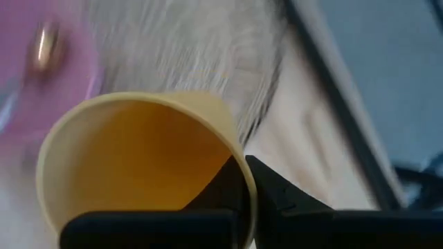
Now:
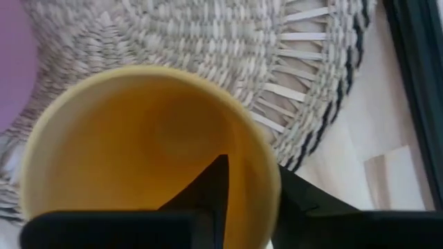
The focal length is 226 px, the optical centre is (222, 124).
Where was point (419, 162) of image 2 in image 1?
[331, 111]
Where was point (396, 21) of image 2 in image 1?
[298, 33]
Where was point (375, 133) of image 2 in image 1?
[302, 97]
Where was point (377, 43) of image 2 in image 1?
[292, 46]
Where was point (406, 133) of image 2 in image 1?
[320, 95]
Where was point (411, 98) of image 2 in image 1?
[316, 74]
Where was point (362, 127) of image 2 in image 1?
[294, 94]
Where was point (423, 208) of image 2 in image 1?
[340, 140]
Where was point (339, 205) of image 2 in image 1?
on the gripper
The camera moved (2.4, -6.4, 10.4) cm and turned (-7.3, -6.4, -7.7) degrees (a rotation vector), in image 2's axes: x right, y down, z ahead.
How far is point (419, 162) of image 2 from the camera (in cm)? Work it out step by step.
Match in image 1: (331, 111)
Lens distortion: small
With the camera's turn undone = (331, 111) rotated by (7.3, 6.4, 7.7) degrees = (368, 98)
Parallax in y = 98 - 162 = -64 px
Pixels from centre = 98 - 124 = -26 px
Depth = (focal length * move down - pixels from centre * move ahead) / parallax = (226 * (-6.4) - (-26) * 10.4) / (-64) = (-1446.4 - (-270.4)) / (-64) = -1176 / (-64) = 18.4 cm
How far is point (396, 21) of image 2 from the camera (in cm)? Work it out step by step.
Match in image 1: (298, 33)
Lens distortion: small
With the camera's turn undone = (298, 33) rotated by (7.3, 6.4, 7.7) degrees = (348, 6)
Parallax in x = 348 - 396 = -48 px
Pixels from centre = 348 - 222 = 126 px
Depth = (focal length * move right - pixels from centre * move ahead) / parallax = (226 * 2.4 - 126 * 10.4) / (-48) = (542.4 - 1310.4) / (-48) = -768 / (-48) = 16.0 cm
